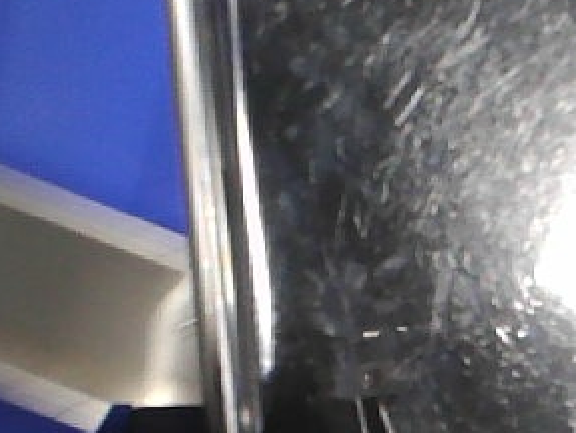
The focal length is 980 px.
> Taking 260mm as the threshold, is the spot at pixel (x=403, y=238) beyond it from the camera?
no
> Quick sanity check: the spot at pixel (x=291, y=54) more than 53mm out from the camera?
yes
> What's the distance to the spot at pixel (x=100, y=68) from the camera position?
336mm
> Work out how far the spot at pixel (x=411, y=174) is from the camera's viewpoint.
132mm
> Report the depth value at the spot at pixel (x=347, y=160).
130mm
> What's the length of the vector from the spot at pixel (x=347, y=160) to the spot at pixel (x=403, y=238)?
13mm
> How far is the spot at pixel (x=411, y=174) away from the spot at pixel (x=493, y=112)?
13mm
